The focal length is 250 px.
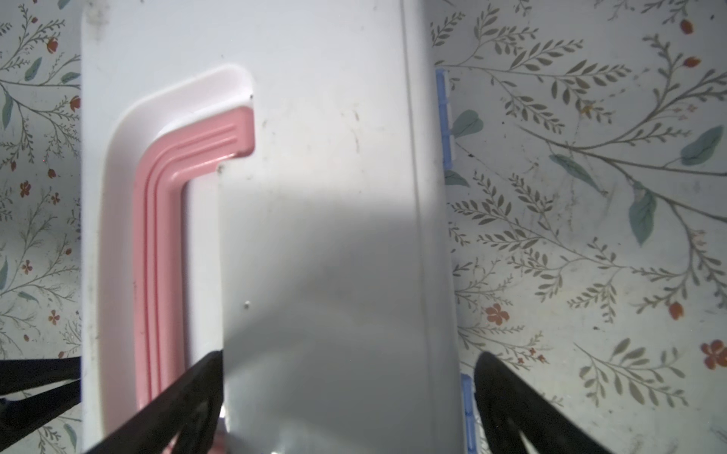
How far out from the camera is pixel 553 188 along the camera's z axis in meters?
0.182

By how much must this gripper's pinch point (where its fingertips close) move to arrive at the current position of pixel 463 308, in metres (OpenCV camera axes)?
(0.085, 0.010, 0.095)

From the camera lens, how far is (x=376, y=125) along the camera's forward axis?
7.5 centimetres

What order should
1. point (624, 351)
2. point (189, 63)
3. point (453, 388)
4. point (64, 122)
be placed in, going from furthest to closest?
point (64, 122), point (624, 351), point (189, 63), point (453, 388)

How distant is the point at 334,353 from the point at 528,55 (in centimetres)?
23.5

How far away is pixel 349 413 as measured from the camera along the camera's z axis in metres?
0.074

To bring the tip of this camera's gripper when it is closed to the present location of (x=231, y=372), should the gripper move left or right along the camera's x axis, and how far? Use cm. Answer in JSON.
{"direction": "left", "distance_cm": 3.8}

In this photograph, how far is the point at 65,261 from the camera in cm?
26.2

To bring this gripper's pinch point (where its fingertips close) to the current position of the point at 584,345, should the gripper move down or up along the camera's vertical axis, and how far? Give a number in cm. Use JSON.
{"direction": "down", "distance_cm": 2.9}

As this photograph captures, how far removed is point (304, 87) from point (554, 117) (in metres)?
0.195

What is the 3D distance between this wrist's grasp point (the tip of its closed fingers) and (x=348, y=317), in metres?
0.031

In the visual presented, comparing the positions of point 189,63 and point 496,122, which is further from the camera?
point 496,122

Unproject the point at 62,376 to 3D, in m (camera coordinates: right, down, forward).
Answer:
(-0.157, 0.079, 0.138)

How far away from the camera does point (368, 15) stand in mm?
76

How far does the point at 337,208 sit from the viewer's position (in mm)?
77

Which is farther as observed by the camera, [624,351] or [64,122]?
[64,122]

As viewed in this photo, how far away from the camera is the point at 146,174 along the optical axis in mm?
94

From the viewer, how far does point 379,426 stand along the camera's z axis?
0.235ft

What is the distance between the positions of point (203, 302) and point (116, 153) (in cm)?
6.2

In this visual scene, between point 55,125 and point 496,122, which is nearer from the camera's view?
point 496,122

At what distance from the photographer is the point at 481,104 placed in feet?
0.636

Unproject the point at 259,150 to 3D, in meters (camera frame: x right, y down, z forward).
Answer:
(-0.030, -0.022, 0.083)

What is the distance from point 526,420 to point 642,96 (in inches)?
8.92

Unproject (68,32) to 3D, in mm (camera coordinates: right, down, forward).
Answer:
(-308, -194, 276)

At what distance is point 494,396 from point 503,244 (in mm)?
127

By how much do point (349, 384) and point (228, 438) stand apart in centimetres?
4.6

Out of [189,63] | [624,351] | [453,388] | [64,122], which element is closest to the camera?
[453,388]
